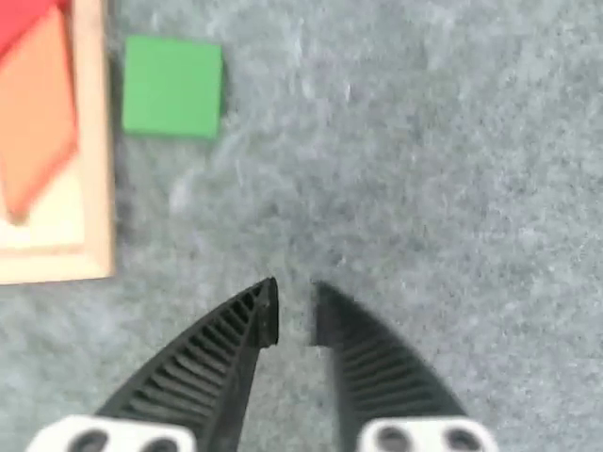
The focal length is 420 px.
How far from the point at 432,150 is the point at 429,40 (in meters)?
0.05

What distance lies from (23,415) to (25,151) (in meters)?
0.10

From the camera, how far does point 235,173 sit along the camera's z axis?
6.69 inches

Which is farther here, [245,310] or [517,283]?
[517,283]

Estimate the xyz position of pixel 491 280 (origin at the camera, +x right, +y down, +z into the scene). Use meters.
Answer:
(0.079, 0.023, 0.186)

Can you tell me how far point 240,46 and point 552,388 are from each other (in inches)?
7.81

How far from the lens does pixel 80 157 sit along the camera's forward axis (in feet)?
0.51

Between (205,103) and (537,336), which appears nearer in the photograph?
(205,103)

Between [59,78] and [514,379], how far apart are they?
219 mm

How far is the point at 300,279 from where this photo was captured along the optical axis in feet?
0.57

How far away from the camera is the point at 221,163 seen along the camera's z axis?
169 mm

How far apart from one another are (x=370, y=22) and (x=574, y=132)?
4.16 inches

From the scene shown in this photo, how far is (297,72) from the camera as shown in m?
0.18

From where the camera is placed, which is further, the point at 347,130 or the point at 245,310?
the point at 347,130

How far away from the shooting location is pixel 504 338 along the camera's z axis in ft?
0.61

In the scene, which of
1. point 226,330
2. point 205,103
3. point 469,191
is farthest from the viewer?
point 469,191

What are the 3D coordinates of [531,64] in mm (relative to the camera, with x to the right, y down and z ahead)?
(100, -74, 193)

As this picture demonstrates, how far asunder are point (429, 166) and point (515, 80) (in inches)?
2.26

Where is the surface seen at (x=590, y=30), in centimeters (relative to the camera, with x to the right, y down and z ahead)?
(13.2, -9.3, 20.0)

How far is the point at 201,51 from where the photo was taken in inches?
6.43

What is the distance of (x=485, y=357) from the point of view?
0.603 feet

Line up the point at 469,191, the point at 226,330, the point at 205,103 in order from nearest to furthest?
the point at 226,330 < the point at 205,103 < the point at 469,191

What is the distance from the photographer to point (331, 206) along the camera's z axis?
0.577ft
